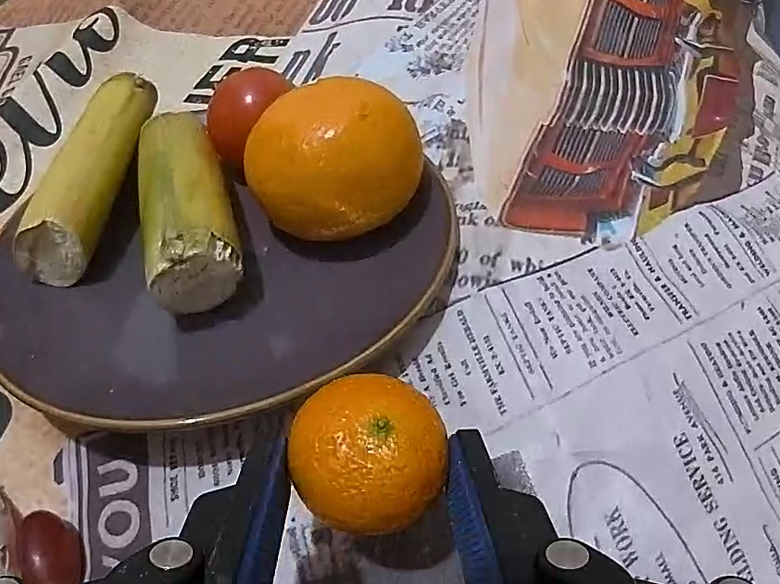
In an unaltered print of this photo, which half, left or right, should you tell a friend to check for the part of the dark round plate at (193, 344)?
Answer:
Left.
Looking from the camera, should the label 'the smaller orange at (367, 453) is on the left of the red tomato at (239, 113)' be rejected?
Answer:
Yes.
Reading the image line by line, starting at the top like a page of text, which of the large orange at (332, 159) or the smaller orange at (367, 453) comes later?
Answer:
The smaller orange.
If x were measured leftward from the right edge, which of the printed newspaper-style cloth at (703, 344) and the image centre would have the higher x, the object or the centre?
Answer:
The centre.
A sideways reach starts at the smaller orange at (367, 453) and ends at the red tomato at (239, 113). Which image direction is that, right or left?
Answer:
Left.
